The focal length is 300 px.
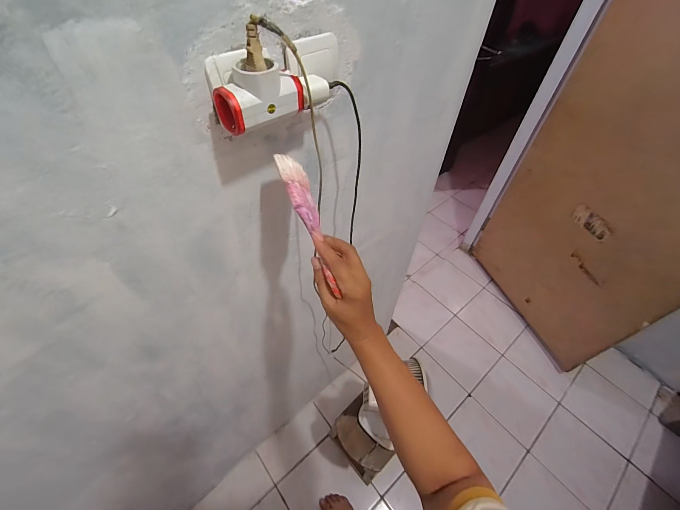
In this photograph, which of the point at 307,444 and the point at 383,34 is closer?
the point at 383,34

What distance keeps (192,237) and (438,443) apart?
431 millimetres

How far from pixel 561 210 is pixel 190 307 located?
1.55 m

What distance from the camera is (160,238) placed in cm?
39.3

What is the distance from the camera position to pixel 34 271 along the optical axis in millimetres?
324

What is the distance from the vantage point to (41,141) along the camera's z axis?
0.26 metres

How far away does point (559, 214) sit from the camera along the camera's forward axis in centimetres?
137.1

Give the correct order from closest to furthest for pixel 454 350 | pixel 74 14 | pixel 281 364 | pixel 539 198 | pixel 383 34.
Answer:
pixel 74 14, pixel 383 34, pixel 281 364, pixel 539 198, pixel 454 350

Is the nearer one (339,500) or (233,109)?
(233,109)

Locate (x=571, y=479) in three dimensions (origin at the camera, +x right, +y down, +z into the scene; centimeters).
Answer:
(97.4, 94.1, 125.6)

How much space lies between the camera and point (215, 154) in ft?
1.25

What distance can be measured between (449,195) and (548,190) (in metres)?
1.11

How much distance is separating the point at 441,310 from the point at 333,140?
1.51 m

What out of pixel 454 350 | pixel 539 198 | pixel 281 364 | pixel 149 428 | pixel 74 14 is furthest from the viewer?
pixel 454 350

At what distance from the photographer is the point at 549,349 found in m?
1.57

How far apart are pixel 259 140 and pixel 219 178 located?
0.249 feet

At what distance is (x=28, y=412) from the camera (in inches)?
17.03

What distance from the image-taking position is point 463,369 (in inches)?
63.60

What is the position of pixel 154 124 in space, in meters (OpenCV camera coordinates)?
(-0.195, -0.137, 0.314)

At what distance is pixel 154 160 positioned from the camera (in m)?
0.34

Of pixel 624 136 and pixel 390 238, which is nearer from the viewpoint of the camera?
pixel 390 238

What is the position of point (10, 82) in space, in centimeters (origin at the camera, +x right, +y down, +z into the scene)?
(-25.5, -13.4, 23.1)

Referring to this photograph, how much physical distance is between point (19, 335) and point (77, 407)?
0.721 ft
